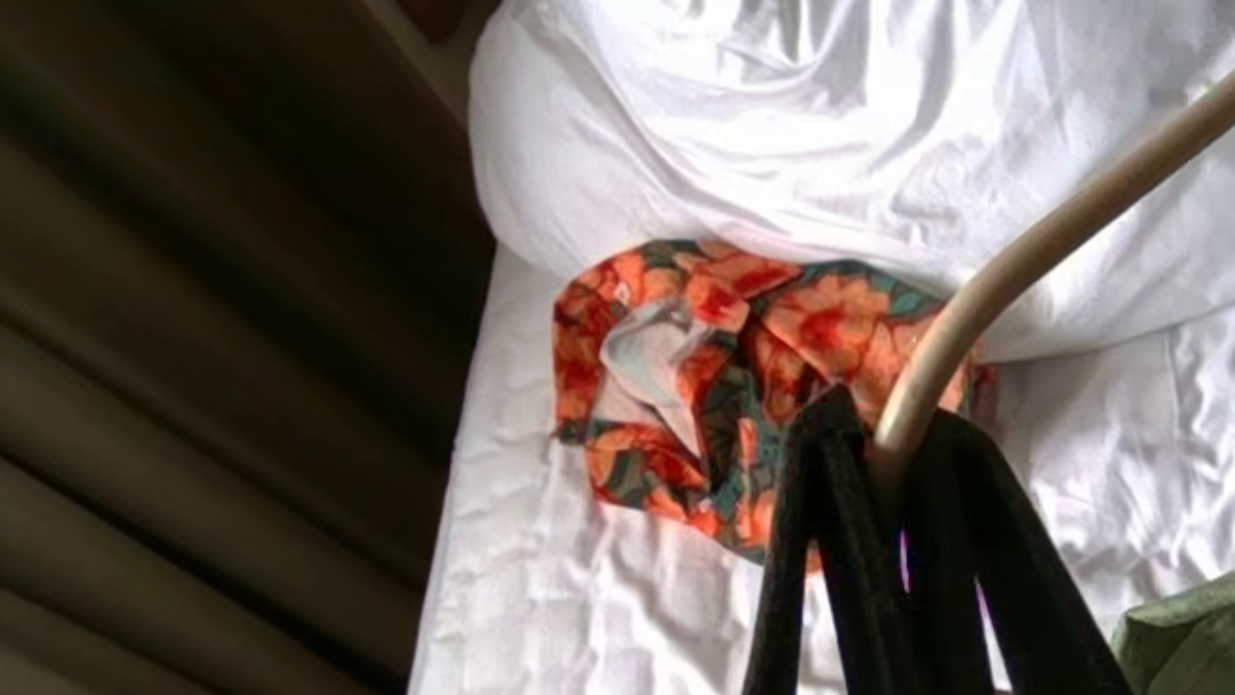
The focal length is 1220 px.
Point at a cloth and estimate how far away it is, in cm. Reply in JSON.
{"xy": [707, 333], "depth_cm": 93.2}
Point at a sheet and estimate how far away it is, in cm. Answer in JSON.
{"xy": [1201, 437], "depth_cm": 82.3}
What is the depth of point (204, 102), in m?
1.748
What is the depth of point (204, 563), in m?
1.570
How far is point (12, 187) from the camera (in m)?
1.503
